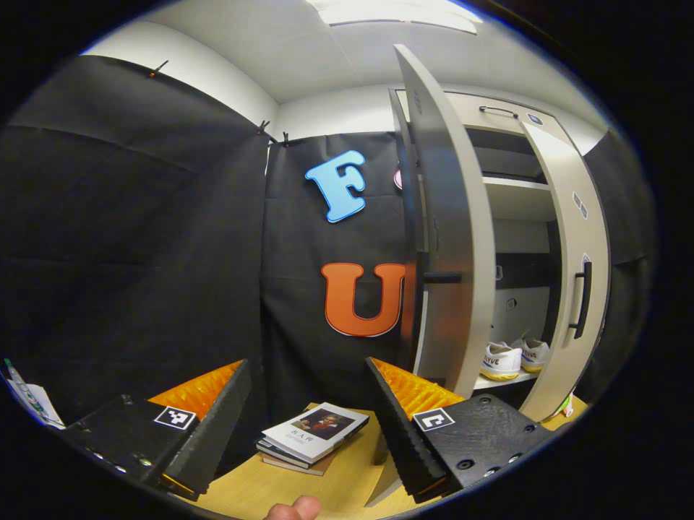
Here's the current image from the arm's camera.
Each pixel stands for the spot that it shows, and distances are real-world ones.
From the spot at pixel x=352, y=113 to the spot at pixel x=375, y=131 it is 54 centimetres.
Between the spot at pixel x=352, y=113 and the spot at pixel x=199, y=335, the one lying at greater depth is the spot at pixel x=352, y=113.
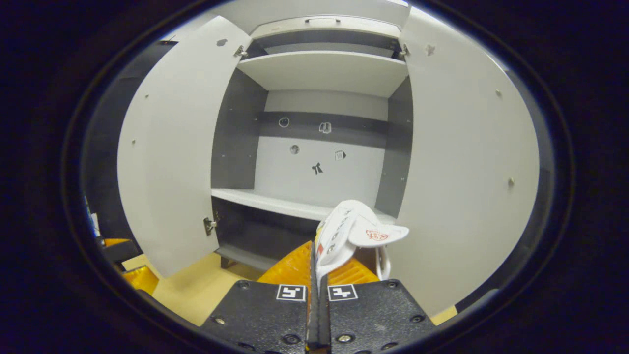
From the spot at pixel x=300, y=243 to the spot at pixel x=311, y=193 it is 22 centimetres.
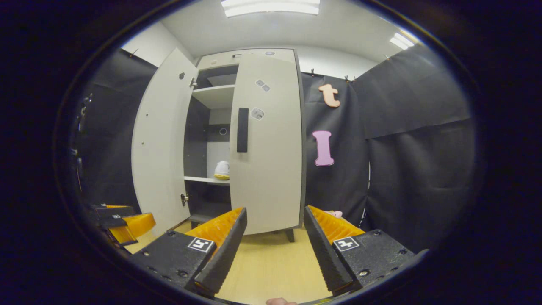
From the spot at pixel x=253, y=173 to the spot at pixel x=217, y=213 it is 37 centimetres.
